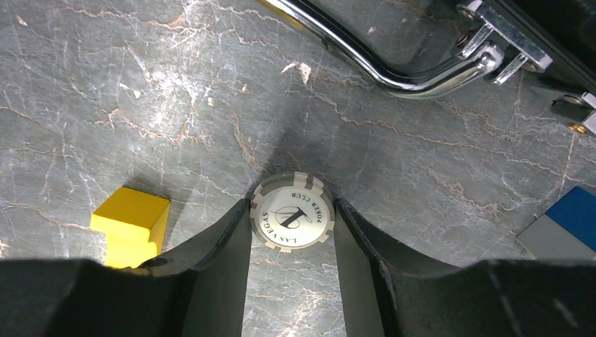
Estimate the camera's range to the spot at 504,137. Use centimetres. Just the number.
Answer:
13.8
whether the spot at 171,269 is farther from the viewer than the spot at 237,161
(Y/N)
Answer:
N.
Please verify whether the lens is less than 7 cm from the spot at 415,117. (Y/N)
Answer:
N.
